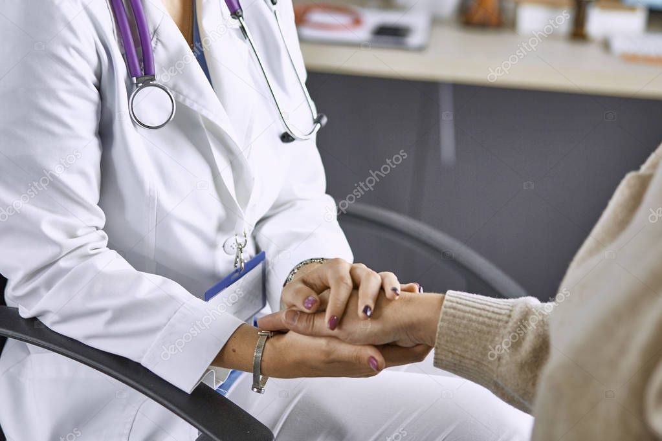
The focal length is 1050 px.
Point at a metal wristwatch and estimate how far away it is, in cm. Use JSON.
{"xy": [259, 362], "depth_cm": 94.2}
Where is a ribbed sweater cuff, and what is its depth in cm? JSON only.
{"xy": [470, 335], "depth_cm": 91.1}
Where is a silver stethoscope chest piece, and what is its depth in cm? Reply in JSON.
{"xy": [151, 105], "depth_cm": 94.9}
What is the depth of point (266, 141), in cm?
109.1
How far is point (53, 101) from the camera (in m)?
0.881
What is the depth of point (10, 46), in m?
0.872
